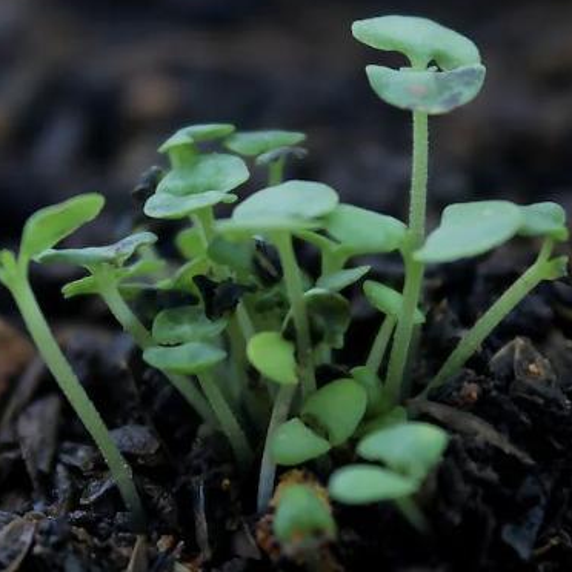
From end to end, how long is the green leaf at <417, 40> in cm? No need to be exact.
1 cm
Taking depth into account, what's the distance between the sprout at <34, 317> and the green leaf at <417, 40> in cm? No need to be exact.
4 cm
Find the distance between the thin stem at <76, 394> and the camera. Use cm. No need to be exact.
15 cm
